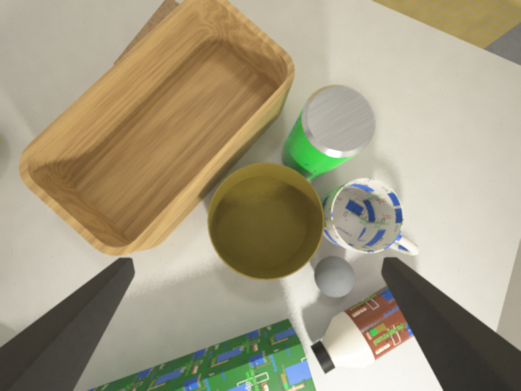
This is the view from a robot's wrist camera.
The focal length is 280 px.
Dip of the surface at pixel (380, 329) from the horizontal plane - 16°
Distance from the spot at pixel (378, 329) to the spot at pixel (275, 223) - 16 cm
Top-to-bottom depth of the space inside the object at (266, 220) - 6 cm
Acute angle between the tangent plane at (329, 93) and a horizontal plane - 1°
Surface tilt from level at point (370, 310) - 58°
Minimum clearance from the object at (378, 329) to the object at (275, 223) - 8 cm
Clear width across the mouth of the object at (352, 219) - 7 cm
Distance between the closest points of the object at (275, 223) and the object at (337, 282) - 2 cm
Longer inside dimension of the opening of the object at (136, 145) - 25 cm
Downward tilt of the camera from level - 82°
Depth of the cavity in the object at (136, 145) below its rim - 7 cm
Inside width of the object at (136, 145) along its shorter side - 13 cm
